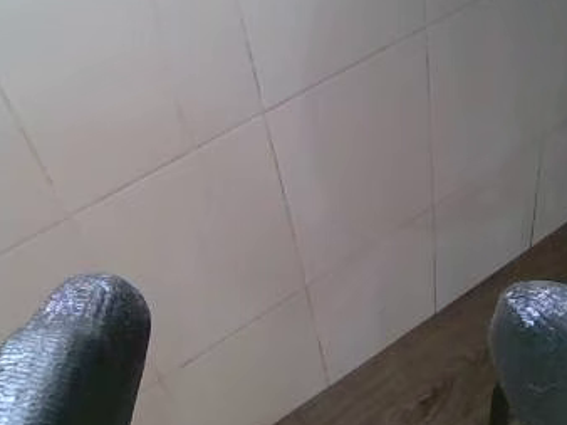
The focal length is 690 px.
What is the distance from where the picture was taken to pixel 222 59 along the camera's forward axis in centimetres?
55.4

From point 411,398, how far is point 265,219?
363mm

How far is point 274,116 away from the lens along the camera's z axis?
61.8 centimetres

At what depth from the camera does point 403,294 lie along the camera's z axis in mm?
899

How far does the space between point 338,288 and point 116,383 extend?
28.97 inches

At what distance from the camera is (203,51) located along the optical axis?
0.54m

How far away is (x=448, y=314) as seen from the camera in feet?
3.18

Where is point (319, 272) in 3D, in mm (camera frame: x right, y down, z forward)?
(40, 70, 780)

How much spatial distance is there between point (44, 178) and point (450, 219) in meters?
0.53

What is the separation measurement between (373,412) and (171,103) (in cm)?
52.0

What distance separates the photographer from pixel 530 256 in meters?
1.02

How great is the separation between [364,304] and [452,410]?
176 mm

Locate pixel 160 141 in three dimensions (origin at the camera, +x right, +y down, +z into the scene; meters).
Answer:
(-0.102, -0.057, 0.563)

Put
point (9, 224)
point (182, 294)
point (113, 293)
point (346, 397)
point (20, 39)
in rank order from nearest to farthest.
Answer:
point (113, 293)
point (20, 39)
point (9, 224)
point (182, 294)
point (346, 397)

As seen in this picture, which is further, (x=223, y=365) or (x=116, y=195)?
(x=223, y=365)

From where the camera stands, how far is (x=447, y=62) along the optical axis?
0.71 meters

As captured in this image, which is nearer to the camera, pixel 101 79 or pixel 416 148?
pixel 101 79

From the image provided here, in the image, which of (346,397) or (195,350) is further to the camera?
(346,397)

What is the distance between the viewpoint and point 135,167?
1.843ft

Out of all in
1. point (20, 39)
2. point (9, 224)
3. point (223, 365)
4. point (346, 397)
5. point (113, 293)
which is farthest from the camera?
point (346, 397)

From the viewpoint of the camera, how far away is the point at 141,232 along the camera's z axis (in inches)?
23.67

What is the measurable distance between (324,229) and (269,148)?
145mm

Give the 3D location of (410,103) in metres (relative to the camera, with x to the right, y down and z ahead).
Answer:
(0.131, -0.113, 0.714)
